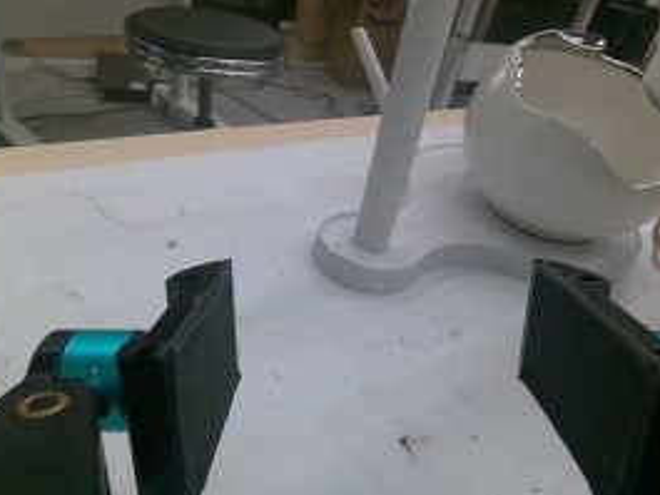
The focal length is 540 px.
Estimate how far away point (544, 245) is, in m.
0.331
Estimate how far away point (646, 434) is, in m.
0.074
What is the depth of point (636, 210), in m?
0.297
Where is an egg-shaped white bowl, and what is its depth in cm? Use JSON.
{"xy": [581, 150], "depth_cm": 27.5}
